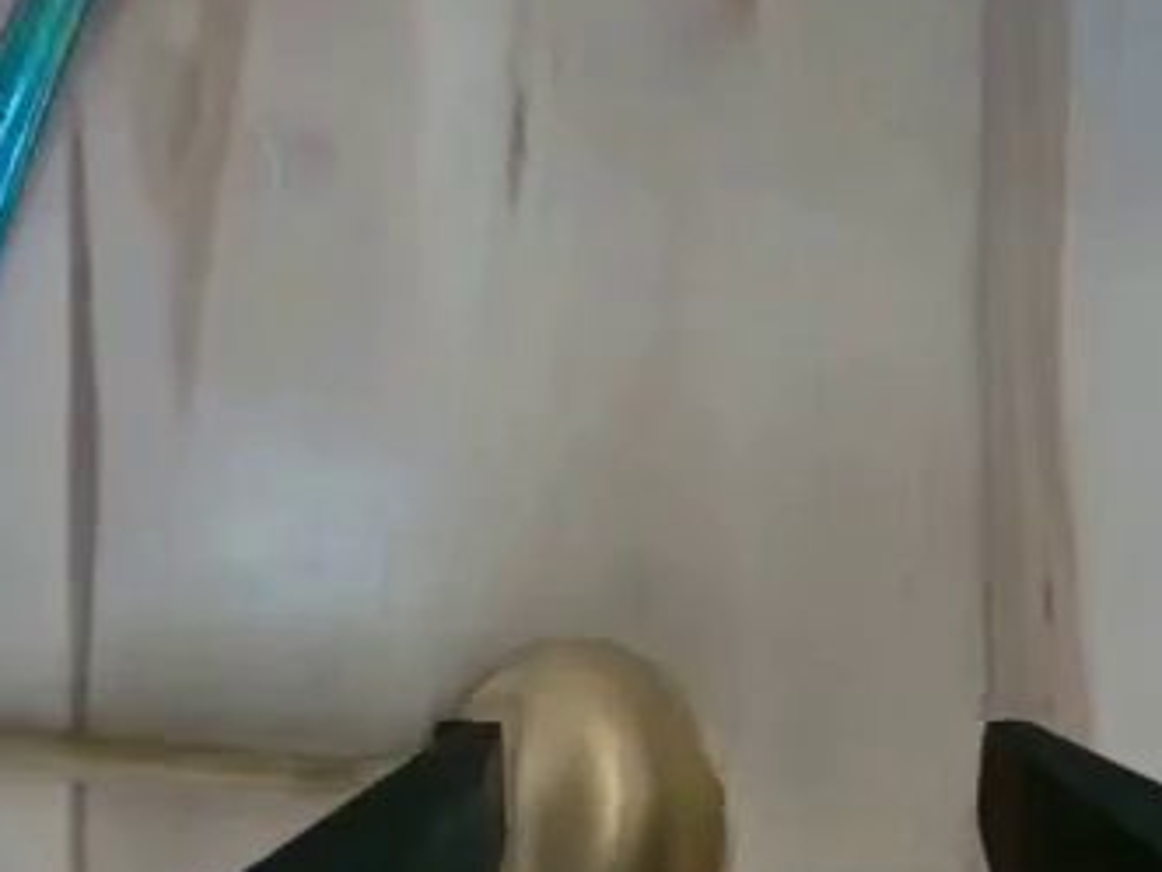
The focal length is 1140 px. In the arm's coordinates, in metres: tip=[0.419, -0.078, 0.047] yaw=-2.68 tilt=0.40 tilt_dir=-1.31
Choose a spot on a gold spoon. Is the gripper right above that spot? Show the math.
Gold spoon: at (617, 842)
Going straight down, the gripper lands at: (712, 732)
Offset right in the image ≈ -0.013 m
Offset up in the image ≈ -0.013 m
Image right, in the arm's axes = (cos(yaw), sin(yaw)) = (cos(-2.68), sin(-2.68)) = (-0.895, -0.445)
Image up, in the arm's axes = (-sin(yaw), cos(yaw)) = (0.445, -0.895)
Move = offset right × image right + offset up × image up = -0.013 × (-0.895, -0.445) + (-0.013) × (0.445, -0.895) = (0.006, 0.017) m
Goal = tip + move = (0.419, -0.078) + (0.006, 0.017) = (0.425, -0.061) m
Distance to move = √(0.006² + 0.017²) = 0.018 m
Lined up (within 0.02 m)? 0.018 < 0.02, so yes
